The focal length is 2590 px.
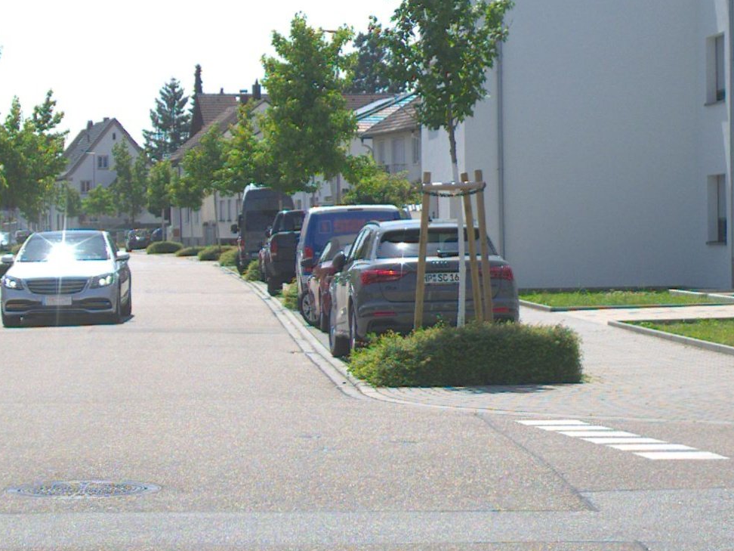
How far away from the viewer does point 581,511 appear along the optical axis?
13.4 metres

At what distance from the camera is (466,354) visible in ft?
78.9

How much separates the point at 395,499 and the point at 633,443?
363cm

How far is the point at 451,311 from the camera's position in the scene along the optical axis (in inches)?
1079

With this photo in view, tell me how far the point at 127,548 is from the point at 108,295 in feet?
98.0

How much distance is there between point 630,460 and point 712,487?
148cm

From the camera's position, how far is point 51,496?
13906 millimetres

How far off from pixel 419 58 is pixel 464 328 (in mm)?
2790

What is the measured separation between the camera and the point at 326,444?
1696 centimetres

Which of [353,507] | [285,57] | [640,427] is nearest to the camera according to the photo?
[353,507]

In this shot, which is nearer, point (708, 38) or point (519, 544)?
point (519, 544)

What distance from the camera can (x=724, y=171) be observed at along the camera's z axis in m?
54.8

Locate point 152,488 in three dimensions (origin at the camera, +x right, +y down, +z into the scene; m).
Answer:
(-1.17, 1.16, 14.14)

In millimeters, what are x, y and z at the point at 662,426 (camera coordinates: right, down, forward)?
(2132, 1081, 18700)

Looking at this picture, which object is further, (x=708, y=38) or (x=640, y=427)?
(x=708, y=38)

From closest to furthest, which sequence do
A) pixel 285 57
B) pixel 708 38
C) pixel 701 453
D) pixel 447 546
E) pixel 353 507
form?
1. pixel 447 546
2. pixel 353 507
3. pixel 701 453
4. pixel 285 57
5. pixel 708 38

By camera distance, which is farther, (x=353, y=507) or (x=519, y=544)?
(x=353, y=507)

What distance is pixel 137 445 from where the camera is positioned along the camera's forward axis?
1691cm

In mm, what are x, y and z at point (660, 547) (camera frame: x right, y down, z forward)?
(1338, 1230, 11811)

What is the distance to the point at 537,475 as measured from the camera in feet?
48.4

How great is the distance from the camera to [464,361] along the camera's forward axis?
24.0 metres

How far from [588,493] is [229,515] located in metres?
2.12

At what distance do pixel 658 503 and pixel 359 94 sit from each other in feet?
117
